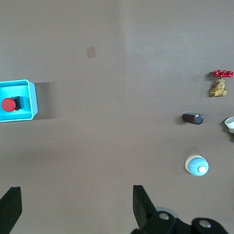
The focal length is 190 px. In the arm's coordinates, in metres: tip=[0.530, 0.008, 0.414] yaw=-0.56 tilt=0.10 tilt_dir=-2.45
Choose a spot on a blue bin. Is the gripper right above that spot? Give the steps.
Blue bin: pixel (33, 97)
Spot straight below the gripper: (91, 114)
Offset right in the image: about -0.162 m
Offset up in the image: about 0.058 m
Image right, in the arm's axes = (cos(yaw), sin(yaw)) = (cos(-0.56), sin(-0.56)) = (0.847, -0.531)
Image up, in the arm's axes = (-sin(yaw), cos(yaw)) = (0.531, 0.847)
Move = offset right * image right + offset up * image up = -0.162 * (0.847, -0.531) + 0.058 * (0.531, 0.847) = (-0.106, 0.135) m
Target = tip + move = (0.530, 0.008) + (-0.106, 0.135) = (0.424, 0.143) m
Length of the move = sqrt((-0.106)^2 + 0.135^2) = 0.172 m
Lined up (within 0.02 m)? 0.172 >= 0.02, so no
